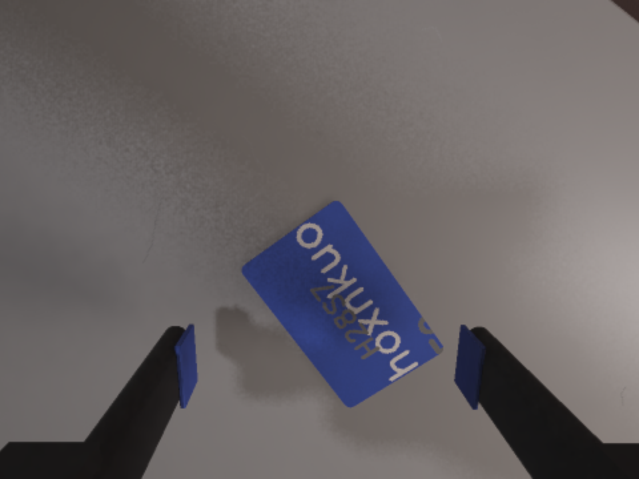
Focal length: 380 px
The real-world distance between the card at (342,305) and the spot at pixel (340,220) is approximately 3.9 cm.
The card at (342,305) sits 17.1 cm from the camera.
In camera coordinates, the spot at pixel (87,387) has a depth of 17.9 cm.
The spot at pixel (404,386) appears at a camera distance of 18.1 cm.
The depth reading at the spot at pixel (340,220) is 16.3 cm.
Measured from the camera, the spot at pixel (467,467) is 19.0 cm away.
